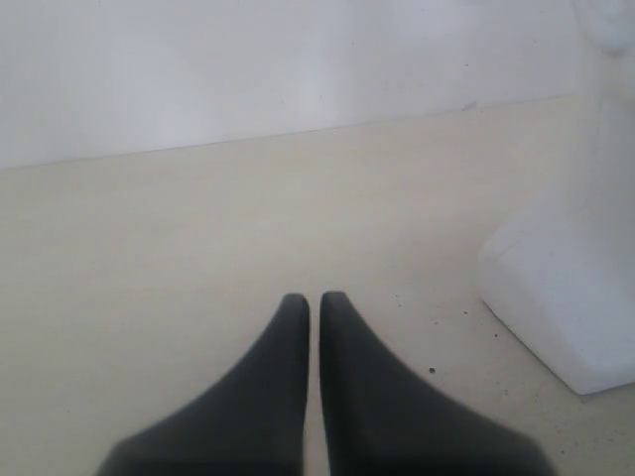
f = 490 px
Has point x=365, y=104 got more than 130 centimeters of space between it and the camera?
No.
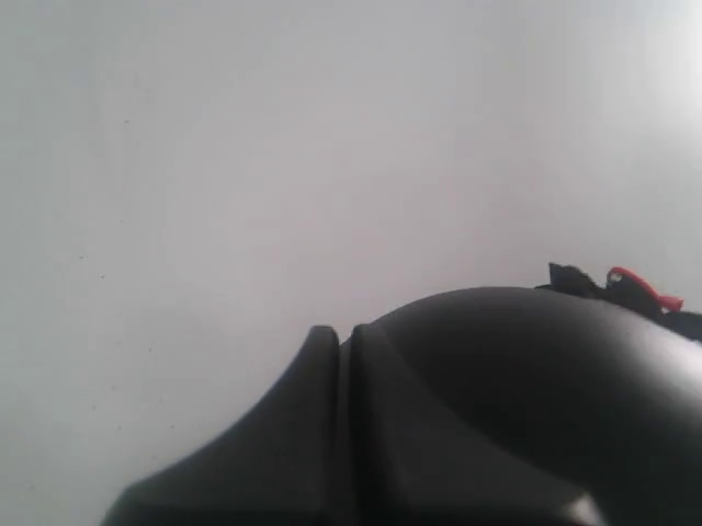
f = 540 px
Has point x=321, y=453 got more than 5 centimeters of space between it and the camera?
Yes.
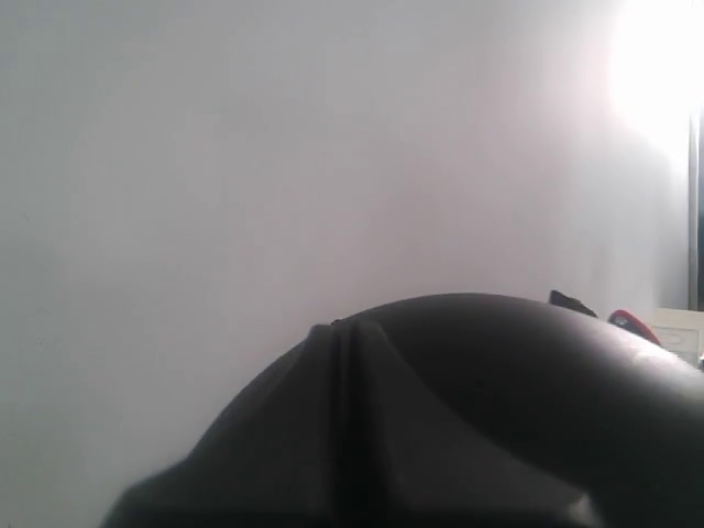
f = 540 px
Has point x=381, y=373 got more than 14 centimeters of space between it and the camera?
No.
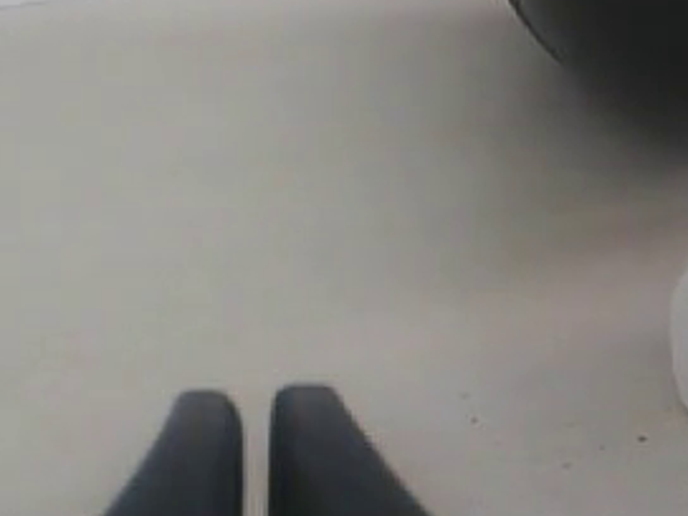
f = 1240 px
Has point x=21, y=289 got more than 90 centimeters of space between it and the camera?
No.
